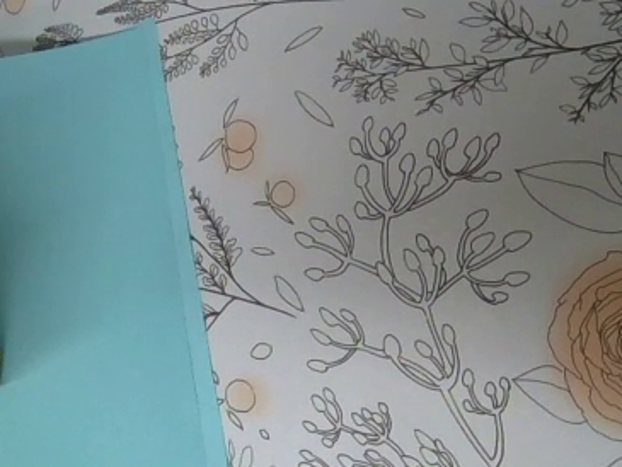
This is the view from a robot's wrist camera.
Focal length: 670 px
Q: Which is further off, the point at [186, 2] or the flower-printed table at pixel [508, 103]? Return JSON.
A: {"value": "point at [186, 2]"}
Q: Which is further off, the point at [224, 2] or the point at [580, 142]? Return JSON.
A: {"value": "point at [224, 2]"}
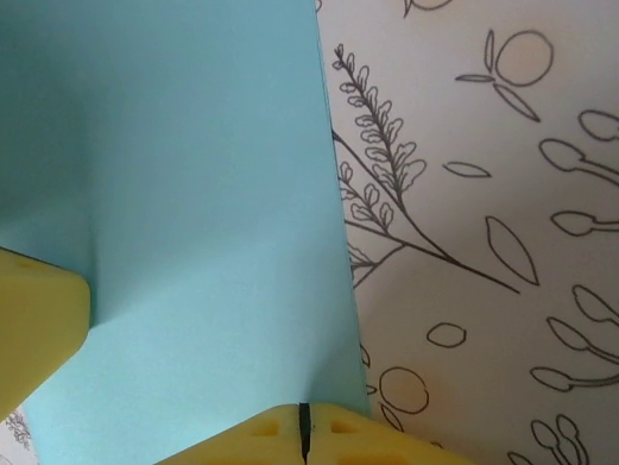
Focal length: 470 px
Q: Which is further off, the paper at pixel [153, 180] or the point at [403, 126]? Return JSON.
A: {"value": "paper at pixel [153, 180]"}
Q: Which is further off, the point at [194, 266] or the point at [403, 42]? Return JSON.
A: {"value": "point at [194, 266]"}
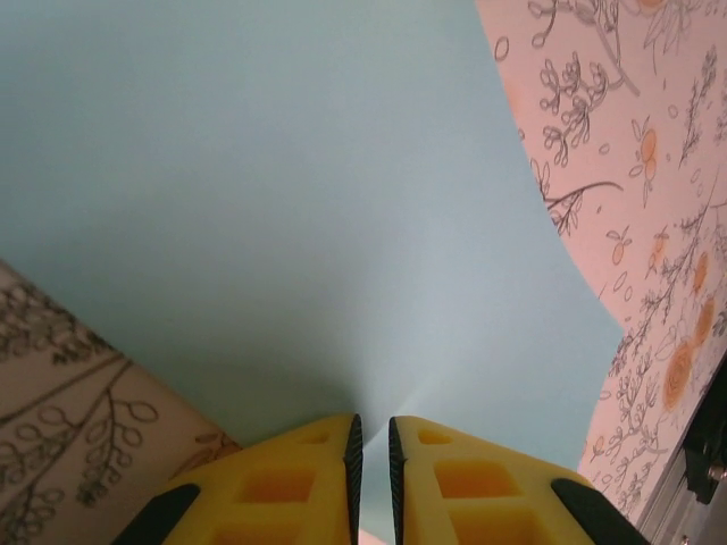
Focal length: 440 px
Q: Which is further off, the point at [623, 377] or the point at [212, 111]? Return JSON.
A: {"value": "point at [623, 377]"}
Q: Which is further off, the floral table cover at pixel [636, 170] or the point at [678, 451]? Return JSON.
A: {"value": "point at [678, 451]"}
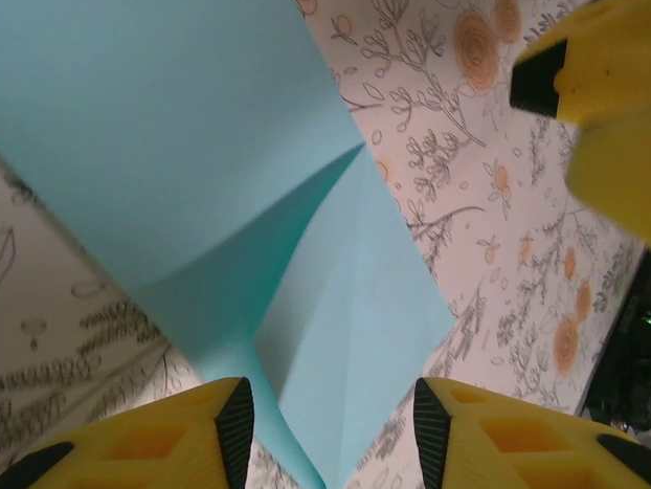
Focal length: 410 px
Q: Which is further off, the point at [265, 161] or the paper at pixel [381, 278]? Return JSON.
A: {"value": "paper at pixel [381, 278]"}
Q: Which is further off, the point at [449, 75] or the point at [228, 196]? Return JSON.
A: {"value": "point at [449, 75]"}
